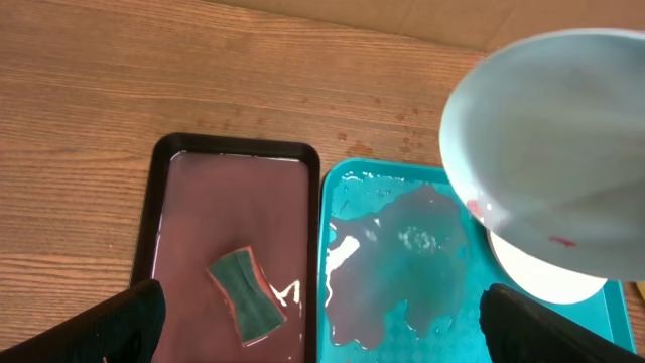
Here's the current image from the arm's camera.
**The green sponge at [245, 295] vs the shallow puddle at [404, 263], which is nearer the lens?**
The closer one is the green sponge.

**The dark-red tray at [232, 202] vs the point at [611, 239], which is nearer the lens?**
The closer one is the point at [611, 239].

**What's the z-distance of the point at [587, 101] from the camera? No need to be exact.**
21 centimetres or so.

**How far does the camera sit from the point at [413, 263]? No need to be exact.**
The point at [413, 263] sits about 41 centimetres away.

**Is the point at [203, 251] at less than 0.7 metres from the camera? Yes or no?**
Yes.

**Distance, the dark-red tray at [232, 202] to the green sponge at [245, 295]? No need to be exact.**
I get 11 centimetres.

